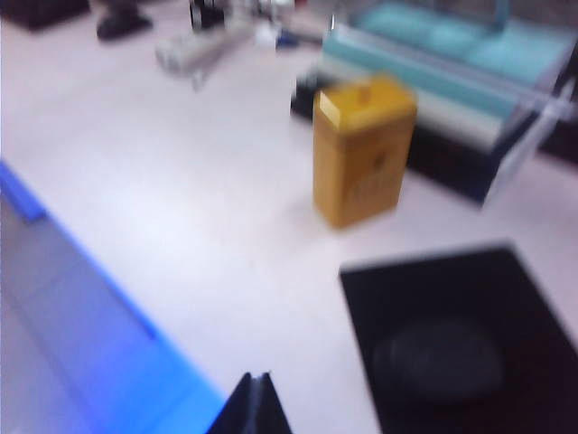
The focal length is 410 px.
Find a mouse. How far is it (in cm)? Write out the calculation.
Location: (123, 20)
Endpoints: (96, 29), (139, 14)
Size in pixels = √((139 - 96)² + (29 - 14)²) = 46 px
Physical size ≈ 8.5 cm
Depth = focal length × physical size / size in pixels = 410 × 8.5 / 46 = 75.8 cm
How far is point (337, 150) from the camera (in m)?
0.365
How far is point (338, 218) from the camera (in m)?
0.423
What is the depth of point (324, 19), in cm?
81.3
